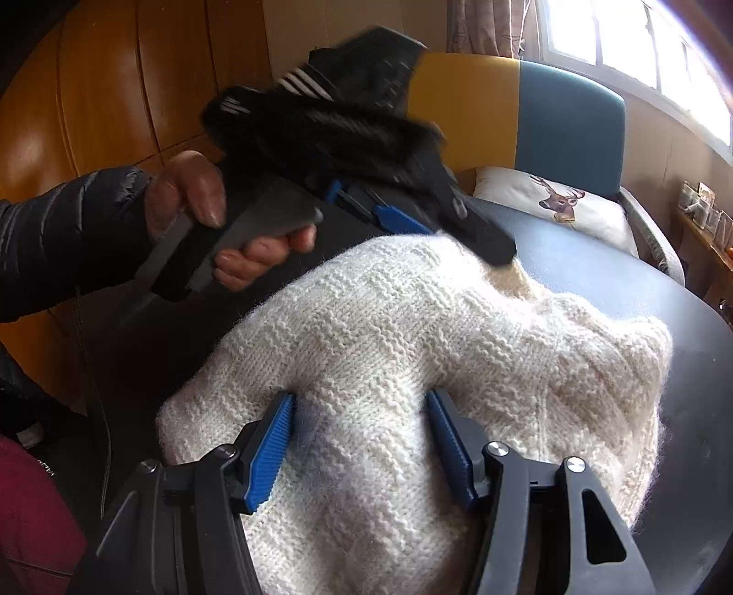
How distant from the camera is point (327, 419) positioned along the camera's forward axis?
0.350ft

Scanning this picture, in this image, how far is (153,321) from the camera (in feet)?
0.887

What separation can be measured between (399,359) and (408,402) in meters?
0.020

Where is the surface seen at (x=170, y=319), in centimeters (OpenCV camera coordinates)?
(-21.6, 0.0, 26.7)

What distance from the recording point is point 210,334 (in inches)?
9.58

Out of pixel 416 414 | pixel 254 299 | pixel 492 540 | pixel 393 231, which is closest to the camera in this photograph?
pixel 492 540

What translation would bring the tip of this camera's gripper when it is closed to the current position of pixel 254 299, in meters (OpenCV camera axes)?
(-0.109, -0.056, 0.142)

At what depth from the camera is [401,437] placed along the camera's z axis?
9.7cm

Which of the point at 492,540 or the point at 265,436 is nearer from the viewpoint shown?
the point at 492,540

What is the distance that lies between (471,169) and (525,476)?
3.054 ft

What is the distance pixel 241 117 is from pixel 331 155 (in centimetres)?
5.9

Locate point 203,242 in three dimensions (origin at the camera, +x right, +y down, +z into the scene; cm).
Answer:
(-9.8, -4.8, 15.1)

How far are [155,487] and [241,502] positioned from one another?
27mm

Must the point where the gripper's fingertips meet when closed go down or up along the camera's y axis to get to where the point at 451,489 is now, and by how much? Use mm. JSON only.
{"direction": "down", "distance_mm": 21}

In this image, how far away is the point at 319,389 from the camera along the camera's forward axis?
11.6cm

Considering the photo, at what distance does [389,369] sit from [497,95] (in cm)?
93.8

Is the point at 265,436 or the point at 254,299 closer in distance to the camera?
the point at 265,436

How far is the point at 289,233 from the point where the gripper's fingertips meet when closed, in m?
0.110

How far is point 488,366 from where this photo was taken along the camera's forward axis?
0.118 m

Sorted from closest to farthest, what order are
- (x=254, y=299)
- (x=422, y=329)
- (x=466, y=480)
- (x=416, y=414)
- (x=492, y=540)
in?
(x=492, y=540), (x=466, y=480), (x=416, y=414), (x=422, y=329), (x=254, y=299)

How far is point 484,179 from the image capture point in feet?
2.182

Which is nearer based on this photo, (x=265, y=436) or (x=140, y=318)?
(x=265, y=436)

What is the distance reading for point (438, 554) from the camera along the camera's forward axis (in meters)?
0.061

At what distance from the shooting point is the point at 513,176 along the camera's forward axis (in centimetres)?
62.0

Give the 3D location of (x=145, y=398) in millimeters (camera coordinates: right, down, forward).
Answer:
(-198, 73, 195)

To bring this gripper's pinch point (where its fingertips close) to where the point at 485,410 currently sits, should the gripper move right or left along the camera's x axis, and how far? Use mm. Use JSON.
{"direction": "right", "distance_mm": 54}

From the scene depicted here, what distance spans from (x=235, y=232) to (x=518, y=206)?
2.162ft
